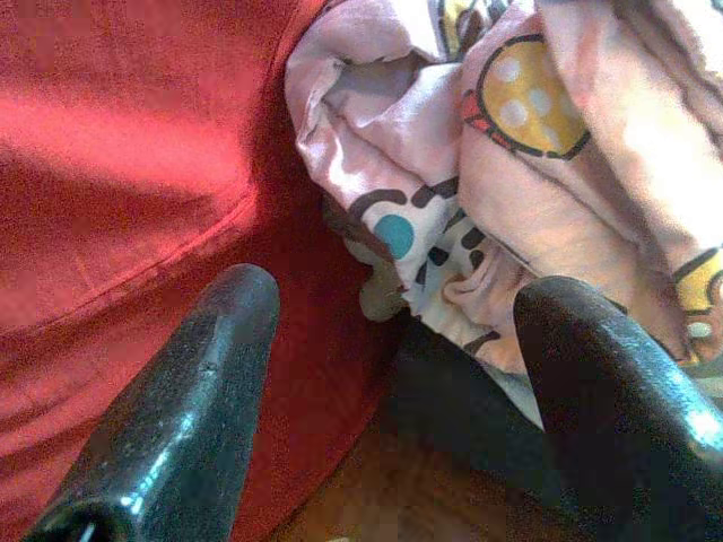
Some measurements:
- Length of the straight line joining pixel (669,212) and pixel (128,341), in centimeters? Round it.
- I'd say 27cm.
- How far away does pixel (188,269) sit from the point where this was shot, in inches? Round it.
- Its depth is about 10in.
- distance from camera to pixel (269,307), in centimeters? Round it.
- It's roughly 9cm from the lens.
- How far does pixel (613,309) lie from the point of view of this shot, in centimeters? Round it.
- Close to 8cm.
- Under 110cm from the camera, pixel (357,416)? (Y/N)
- Y.
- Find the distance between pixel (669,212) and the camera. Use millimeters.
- Around 204mm.
